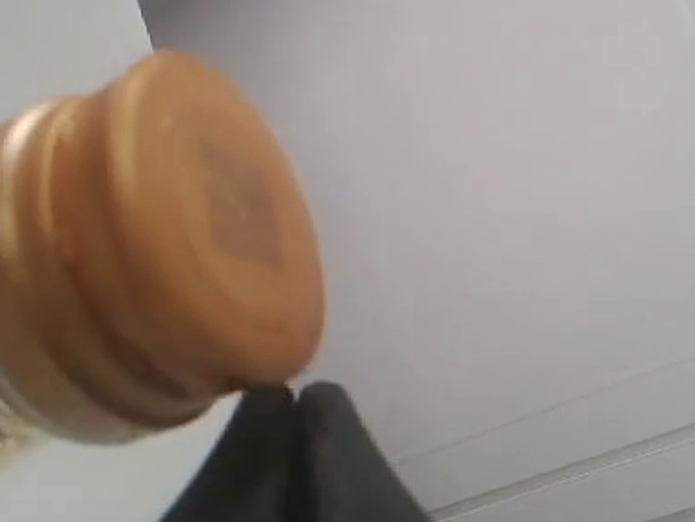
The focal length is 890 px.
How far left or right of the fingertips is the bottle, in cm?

Left by 2.1 centimetres.

